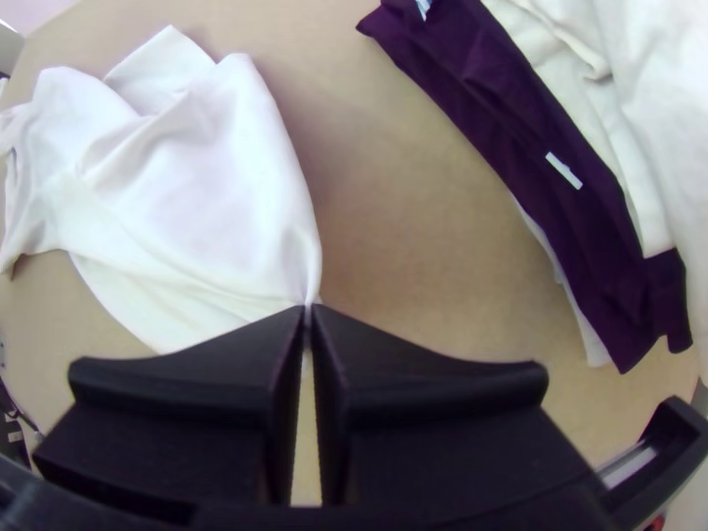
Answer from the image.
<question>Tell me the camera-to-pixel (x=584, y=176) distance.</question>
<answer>14.1 cm</answer>
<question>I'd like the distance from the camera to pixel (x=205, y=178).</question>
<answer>21.6 cm</answer>
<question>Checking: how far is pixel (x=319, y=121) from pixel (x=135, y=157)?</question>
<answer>15.1 cm</answer>
